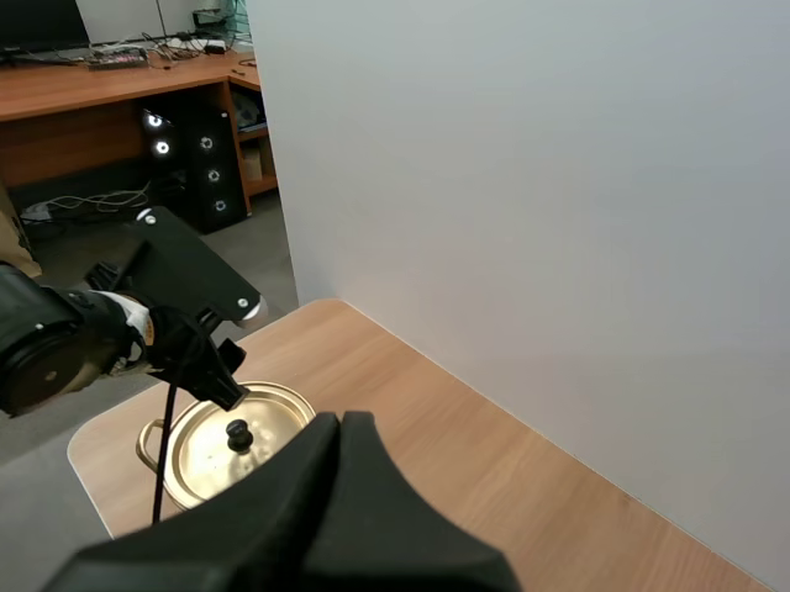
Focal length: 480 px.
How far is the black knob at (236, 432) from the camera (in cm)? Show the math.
Physical span ≈ 3.7 cm
Opposite edges: (231, 421), (246, 451)
Span in pixels = √((246 - 231)² + (451 - 421)²) = 34 px
Depth = focal length · physical span / span in pixels = 480 · 3.7 / 34 = 52.2 cm
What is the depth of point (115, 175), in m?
2.492
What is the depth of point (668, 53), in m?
0.339
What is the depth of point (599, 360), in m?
0.505
